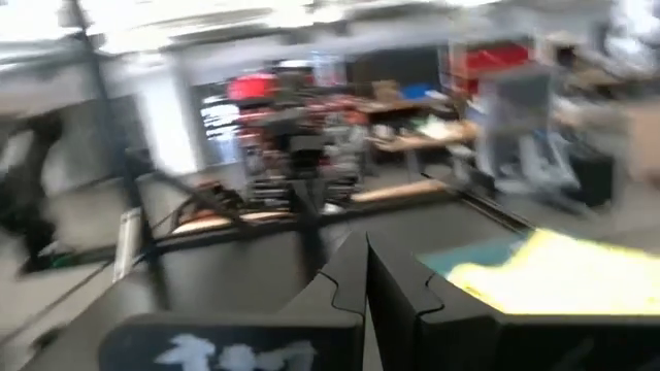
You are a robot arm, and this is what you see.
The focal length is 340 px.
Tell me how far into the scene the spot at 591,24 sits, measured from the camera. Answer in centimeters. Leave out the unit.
300.2
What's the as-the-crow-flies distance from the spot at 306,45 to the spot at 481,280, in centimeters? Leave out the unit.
366.6
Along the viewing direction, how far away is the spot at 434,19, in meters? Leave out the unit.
3.515
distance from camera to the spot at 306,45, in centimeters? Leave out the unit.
359.5
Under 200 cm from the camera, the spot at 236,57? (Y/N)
N
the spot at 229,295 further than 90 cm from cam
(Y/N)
N
